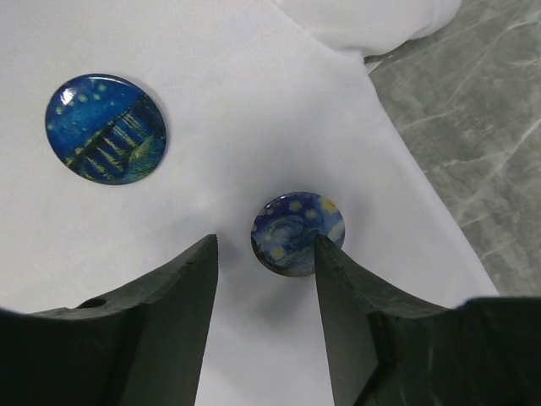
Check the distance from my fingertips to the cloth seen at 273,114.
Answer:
56 millimetres, roughly.
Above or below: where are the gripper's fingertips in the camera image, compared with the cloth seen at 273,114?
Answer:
The gripper's fingertips appear below the cloth seen at 273,114 in the camera image.
